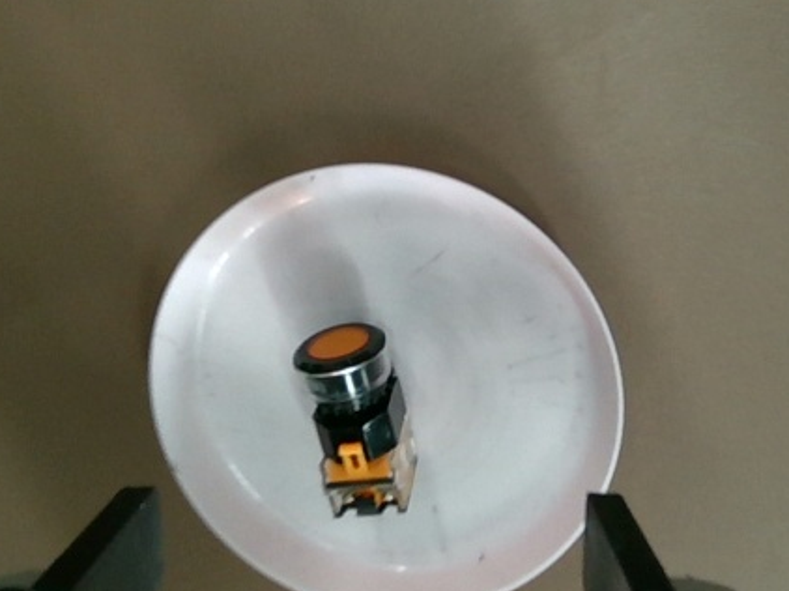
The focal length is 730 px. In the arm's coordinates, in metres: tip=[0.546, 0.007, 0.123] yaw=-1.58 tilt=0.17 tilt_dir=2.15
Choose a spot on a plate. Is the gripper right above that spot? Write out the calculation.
Plate: pixel (503, 354)
Spot straight below the gripper: (441, 331)
Gap right in the picture ~ 0.024 m
Gap up in the picture ~ -0.009 m
Picture right, in the arm's axes = (cos(yaw), sin(yaw)) = (cos(-1.58), sin(-1.58)) = (-0.009, -1.000)
Picture up, in the arm's axes = (-sin(yaw), cos(yaw)) = (1.000, -0.009)
Move = gap right * picture right + gap up * picture up = 0.024 * (-0.009, -1.000) + (-0.009) * (1.000, -0.009) = (-0.009, -0.024) m
Target = tip + move = (0.546, 0.007) + (-0.009, -0.024) = (0.537, -0.017) m
Distance to move = sqrt((-0.009)**2 + (-0.024)**2) = 0.026 m
Lined up (within 0.02 m)? 0.026 >= 0.02, so no
